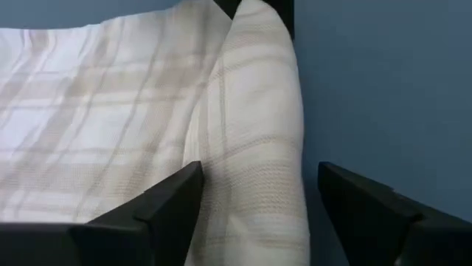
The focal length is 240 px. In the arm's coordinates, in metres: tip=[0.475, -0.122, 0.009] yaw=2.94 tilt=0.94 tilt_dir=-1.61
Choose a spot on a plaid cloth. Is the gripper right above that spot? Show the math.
Plaid cloth: pixel (141, 93)
Spot straight below the gripper: (260, 177)
Offset right in the image ≈ -0.077 m
Offset up in the image ≈ 0.068 m
Image right, in the arm's axes = (cos(yaw), sin(yaw)) = (cos(2.94), sin(2.94)) = (-0.980, 0.200)
Image up, in the arm's axes = (-sin(yaw), cos(yaw)) = (-0.200, -0.980)
Move = offset right · image right + offset up · image up = -0.077 · (-0.980, 0.200) + 0.068 · (-0.200, -0.980) = (0.062, -0.082) m
Goal = tip + move = (0.475, -0.122) + (0.062, -0.082) = (0.537, -0.204) m
Length of the move = √(0.062² + (-0.082)²) = 0.103 m
Lined up (within 0.02 m)? 0.103 ≥ 0.02, so no
